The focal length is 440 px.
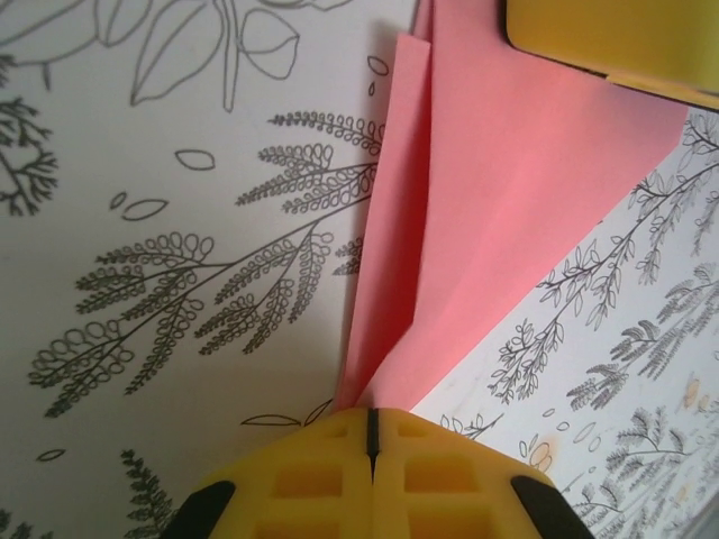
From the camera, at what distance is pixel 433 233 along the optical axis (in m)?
0.090

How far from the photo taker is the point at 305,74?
0.069m

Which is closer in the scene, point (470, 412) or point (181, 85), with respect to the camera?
point (181, 85)

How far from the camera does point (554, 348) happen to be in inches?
4.93

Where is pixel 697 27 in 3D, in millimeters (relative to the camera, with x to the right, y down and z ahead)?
(46, -34, 60)

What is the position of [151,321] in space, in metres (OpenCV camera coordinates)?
(-0.033, 0.008, 0.067)

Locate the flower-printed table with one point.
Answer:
(169, 225)

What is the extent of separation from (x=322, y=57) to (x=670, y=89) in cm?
6.1

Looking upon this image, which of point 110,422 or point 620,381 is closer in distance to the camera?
point 110,422

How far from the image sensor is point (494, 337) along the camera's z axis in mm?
110

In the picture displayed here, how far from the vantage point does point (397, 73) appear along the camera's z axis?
0.076 metres

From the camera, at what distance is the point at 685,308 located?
163 millimetres

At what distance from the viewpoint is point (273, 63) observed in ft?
0.218

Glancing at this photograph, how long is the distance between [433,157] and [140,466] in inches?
2.97

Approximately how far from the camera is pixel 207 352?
0.073 m

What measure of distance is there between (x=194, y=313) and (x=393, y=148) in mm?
45

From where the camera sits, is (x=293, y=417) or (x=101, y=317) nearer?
(x=101, y=317)

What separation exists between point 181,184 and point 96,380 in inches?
1.27
